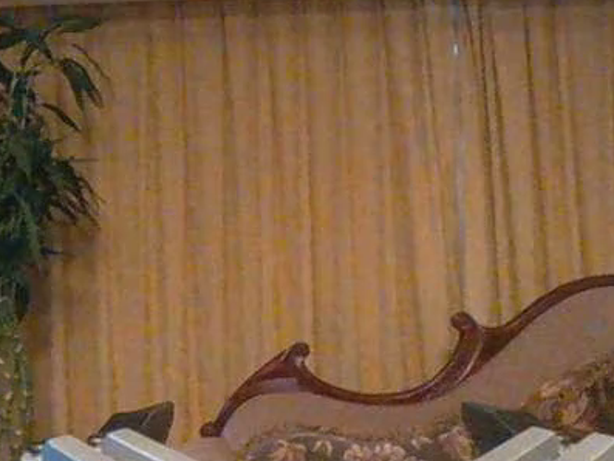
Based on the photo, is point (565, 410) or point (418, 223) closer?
point (565, 410)

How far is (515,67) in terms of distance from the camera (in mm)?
2717

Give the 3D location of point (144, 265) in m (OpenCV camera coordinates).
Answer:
(-0.697, 0.150, 2.581)

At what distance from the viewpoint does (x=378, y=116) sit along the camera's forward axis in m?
2.66

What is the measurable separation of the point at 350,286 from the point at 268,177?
0.58 metres

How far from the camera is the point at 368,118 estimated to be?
8.719 feet

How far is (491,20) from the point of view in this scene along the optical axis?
273.7 cm

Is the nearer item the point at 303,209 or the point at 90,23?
the point at 90,23

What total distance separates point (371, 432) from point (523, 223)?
1.24 m

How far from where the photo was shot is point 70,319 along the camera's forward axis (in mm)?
2539

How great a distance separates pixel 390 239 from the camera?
261.5 centimetres

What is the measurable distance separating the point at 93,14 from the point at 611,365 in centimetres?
242.1

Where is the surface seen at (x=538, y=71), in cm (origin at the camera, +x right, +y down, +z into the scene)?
(100.6, -68.6, 271.8)

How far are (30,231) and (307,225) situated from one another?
1144mm

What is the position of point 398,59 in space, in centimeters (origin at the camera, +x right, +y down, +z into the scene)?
(39.0, -73.3, 268.5)

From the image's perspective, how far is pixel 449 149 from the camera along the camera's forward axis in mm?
2648

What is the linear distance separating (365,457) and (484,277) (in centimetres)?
112.2

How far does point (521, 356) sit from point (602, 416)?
0.33m

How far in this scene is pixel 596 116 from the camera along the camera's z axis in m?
2.70

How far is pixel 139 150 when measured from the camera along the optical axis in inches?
103.34
